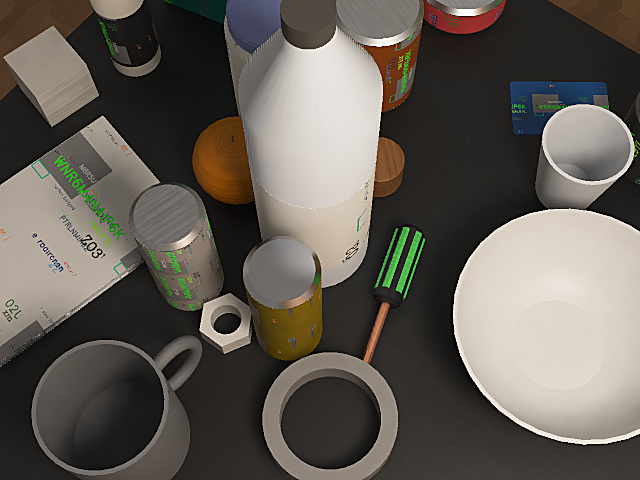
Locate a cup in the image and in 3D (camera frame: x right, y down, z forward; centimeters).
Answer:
(581, 156), at (22.0, -7.0, 79.0)

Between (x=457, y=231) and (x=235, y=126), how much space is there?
0.204 metres

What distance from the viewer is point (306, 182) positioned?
0.588m

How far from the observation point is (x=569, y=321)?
0.749 metres

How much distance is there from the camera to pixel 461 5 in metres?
0.831

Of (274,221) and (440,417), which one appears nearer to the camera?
(274,221)

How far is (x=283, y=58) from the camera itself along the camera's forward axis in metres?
0.519

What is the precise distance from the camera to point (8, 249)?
77.1 cm

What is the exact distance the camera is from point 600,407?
0.711 m

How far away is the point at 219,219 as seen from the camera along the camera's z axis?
79.0cm

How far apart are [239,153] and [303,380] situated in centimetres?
18.5

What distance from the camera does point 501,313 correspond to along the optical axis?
748 mm

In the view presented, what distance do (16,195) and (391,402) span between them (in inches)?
14.10

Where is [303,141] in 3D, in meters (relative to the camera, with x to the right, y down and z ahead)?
(-0.010, -0.057, 0.547)

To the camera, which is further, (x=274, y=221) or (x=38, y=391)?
(x=274, y=221)

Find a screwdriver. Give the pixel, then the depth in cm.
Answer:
(395, 277), 74.3 cm

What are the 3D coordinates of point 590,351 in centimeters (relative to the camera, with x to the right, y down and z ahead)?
(21.3, 8.8, 73.9)

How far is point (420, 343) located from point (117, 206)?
0.275 m

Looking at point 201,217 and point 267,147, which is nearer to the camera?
point 267,147
